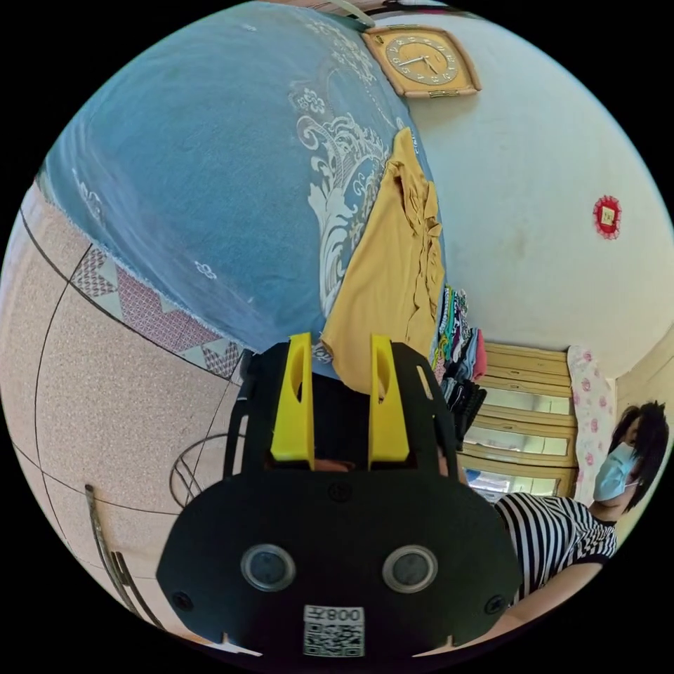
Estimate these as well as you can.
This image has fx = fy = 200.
the surface at (226, 420)/the surface at (328, 241) closer to camera = The surface at (328, 241).
the surface at (415, 232)/the surface at (292, 427) closer to camera = The surface at (292, 427).
the surface at (223, 230)/the surface at (388, 272) closer to camera = The surface at (223, 230).
the surface at (182, 428) camera distance = 48.1 centimetres.
